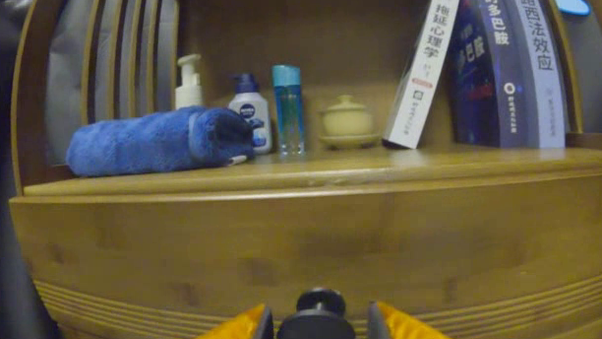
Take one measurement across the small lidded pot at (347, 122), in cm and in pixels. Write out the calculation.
Real span ≈ 6.8 cm
Opposite edges: (322, 122), (373, 122)
Apparent span = 373 − 322 = 51 px
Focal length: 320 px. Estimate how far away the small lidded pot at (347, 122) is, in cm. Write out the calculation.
Depth = focal length × real span / apparent span = 320 × 6.8 / 51 = 42.7 cm
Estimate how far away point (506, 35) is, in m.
0.274
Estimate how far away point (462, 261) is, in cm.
16.4
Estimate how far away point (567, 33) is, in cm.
23.1
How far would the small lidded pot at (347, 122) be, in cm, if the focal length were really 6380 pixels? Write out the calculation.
Depth = focal length × real span / apparent span = 6380 × 6.8 / 51 = 850.7 cm
